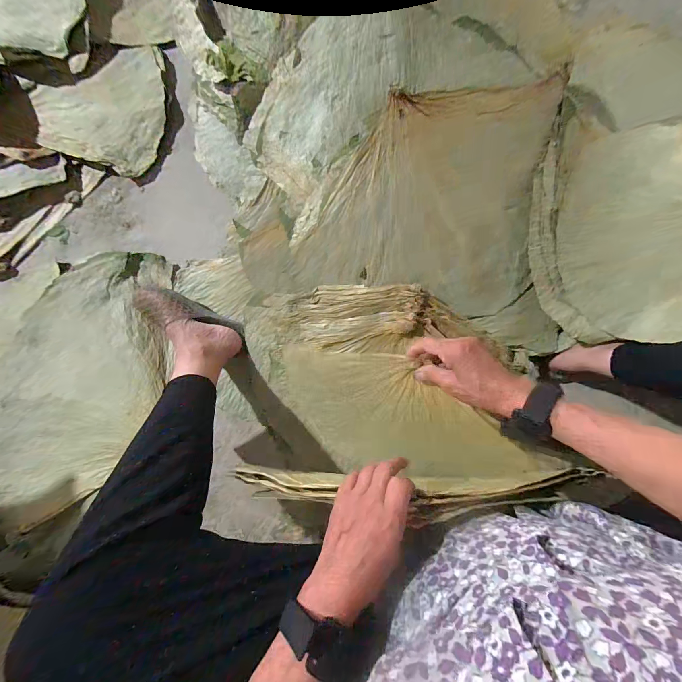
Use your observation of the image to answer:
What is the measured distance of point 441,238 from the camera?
0.508 metres

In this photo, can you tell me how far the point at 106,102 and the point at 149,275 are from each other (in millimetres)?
377

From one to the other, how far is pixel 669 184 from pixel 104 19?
1161mm

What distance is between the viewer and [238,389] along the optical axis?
0.611m

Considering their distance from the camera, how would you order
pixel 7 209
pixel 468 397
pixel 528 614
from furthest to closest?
pixel 7 209 > pixel 468 397 > pixel 528 614

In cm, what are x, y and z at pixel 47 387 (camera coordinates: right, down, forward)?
(-58.8, 9.2, 63.0)

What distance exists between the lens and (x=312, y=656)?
0.802ft

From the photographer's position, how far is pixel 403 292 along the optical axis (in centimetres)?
50.6

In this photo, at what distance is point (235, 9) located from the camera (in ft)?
1.783

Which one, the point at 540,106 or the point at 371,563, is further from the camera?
the point at 540,106

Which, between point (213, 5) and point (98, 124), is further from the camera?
point (98, 124)

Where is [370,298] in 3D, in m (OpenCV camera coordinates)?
(0.049, -0.069, 0.518)

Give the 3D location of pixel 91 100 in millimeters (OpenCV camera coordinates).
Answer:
(-522, -504, 659)

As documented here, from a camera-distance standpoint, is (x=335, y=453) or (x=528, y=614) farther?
(x=335, y=453)

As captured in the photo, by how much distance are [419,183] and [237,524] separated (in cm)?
67.9

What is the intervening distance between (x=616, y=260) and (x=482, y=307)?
0.212m

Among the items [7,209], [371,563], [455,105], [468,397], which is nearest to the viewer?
[371,563]

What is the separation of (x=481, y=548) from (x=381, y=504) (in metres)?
0.098

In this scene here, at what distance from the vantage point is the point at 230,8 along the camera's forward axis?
544 millimetres

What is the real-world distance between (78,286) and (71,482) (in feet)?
1.227

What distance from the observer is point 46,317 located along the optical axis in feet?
2.082

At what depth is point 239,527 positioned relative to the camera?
595mm

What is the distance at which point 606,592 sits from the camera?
19.2 centimetres
